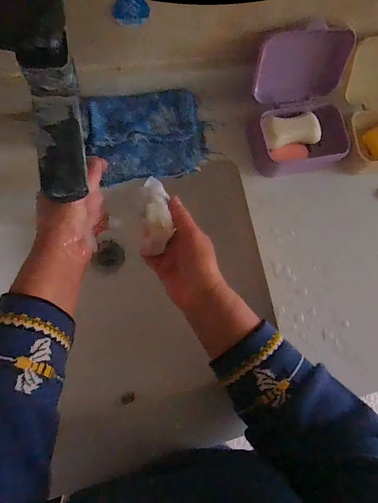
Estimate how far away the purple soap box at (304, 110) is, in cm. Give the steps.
Endpoints: (306, 25), (298, 173)
Physical size ≈ 20.1 cm
Apparent size = √((306 − 298)² + (173 − 25)²) = 148 px
Focal length ≈ 300 px
Distance from the camera = focal length × physical size ÷ apparent size = 300 × 20.1 ÷ 148 = 40.7 cm
